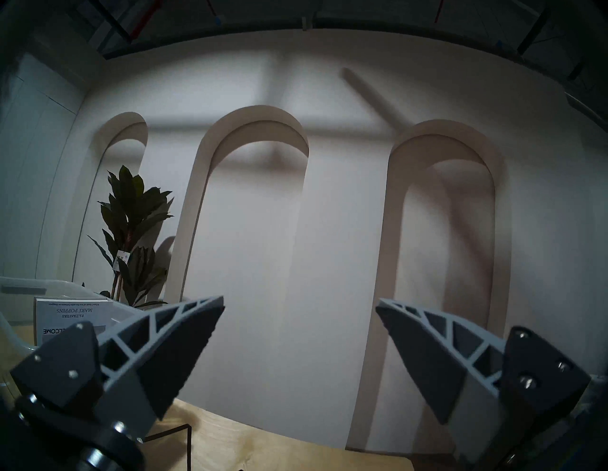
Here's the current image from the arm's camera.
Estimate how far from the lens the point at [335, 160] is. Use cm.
141.1
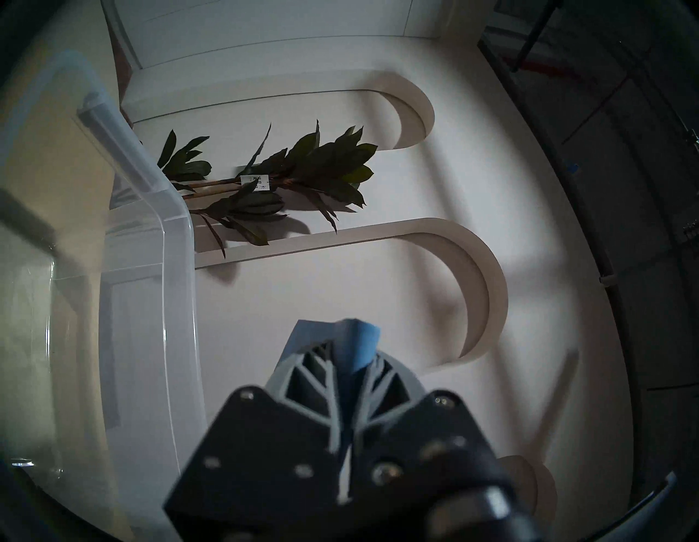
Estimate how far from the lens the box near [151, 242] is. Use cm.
34.4
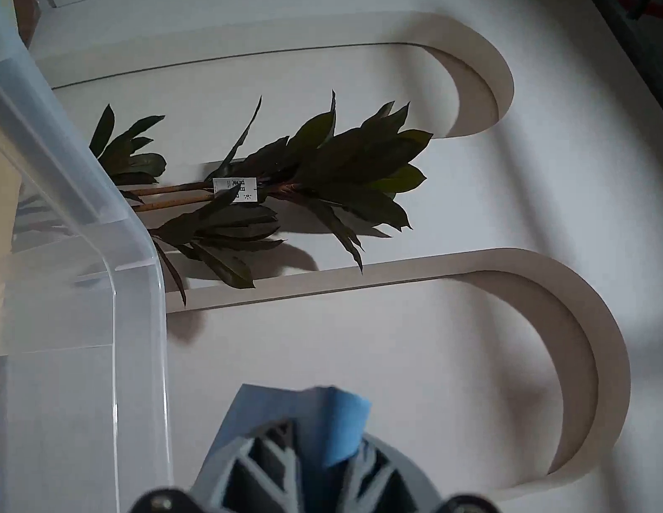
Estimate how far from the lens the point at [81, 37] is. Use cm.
179.5
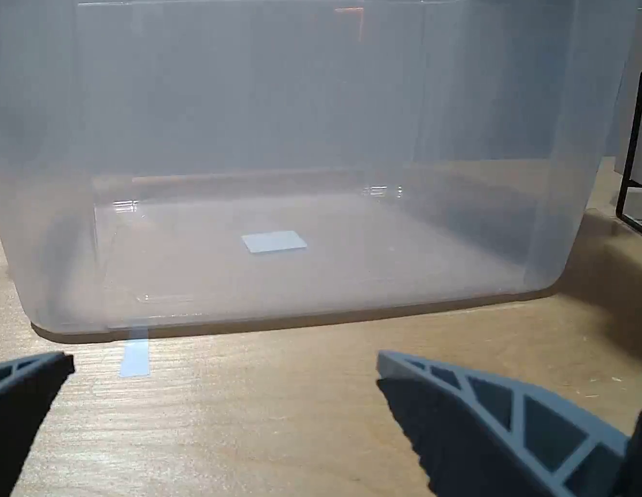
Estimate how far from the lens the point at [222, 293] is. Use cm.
25.0
